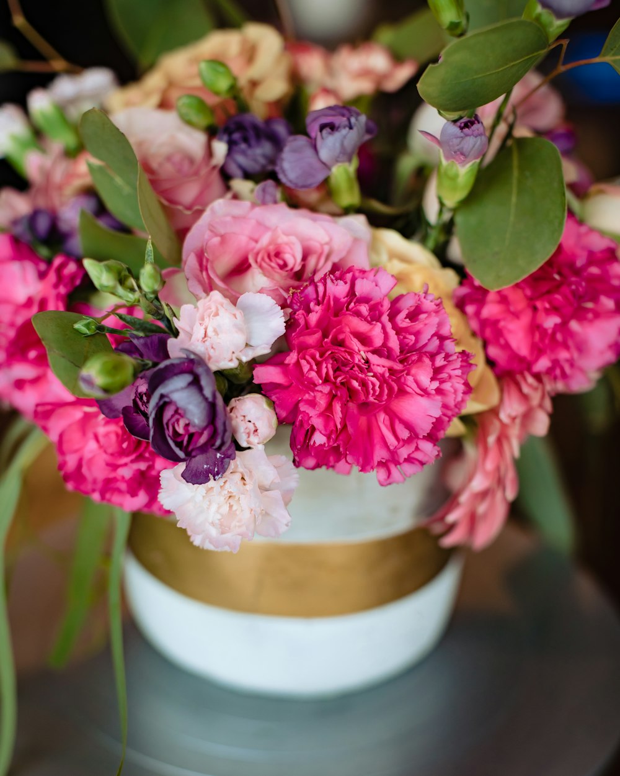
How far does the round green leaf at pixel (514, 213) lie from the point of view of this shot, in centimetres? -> About 39.4 centimetres.
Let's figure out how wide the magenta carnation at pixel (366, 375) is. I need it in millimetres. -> 69 millimetres
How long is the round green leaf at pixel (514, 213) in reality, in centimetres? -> It's 5.5 centimetres long.
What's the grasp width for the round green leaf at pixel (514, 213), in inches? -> Around 1.3 inches, I'd say.
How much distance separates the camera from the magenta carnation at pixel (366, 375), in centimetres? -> Around 35.1 centimetres.
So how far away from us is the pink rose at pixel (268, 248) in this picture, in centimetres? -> The camera is 37.5 centimetres from the pink rose at pixel (268, 248).
